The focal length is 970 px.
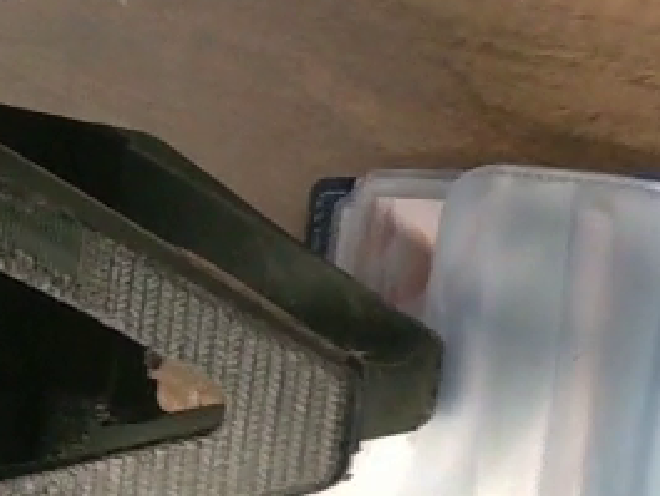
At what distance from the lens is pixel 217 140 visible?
0.237 m

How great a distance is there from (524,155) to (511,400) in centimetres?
4.6

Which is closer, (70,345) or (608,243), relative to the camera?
(608,243)

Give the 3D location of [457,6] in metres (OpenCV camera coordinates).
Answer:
(0.025, -0.047, 0.187)

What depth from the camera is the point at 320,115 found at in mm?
212

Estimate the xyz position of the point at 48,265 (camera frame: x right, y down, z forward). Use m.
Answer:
(-0.033, 0.002, 0.121)

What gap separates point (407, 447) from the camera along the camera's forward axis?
16.4 centimetres

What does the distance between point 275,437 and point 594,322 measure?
0.172ft

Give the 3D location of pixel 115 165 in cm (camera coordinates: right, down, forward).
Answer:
(-3.6, -1.4, 17.5)

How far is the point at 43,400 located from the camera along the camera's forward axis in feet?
0.548

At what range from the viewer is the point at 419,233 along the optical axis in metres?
0.173

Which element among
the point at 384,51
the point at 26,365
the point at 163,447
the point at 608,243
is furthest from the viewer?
the point at 384,51

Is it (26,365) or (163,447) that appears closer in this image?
(163,447)

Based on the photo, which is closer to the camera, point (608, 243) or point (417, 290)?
point (608, 243)

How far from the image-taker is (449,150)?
0.183 m

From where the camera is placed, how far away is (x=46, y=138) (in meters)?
0.173

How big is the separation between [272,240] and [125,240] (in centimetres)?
4.5

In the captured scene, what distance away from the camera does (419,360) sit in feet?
0.499

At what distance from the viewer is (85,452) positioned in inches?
4.98

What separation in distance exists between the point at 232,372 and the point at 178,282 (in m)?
0.012

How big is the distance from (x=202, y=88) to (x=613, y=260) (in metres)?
0.134

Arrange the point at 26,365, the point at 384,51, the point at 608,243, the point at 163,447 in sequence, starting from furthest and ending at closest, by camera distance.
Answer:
1. the point at 384,51
2. the point at 26,365
3. the point at 608,243
4. the point at 163,447

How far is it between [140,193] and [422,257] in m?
0.050
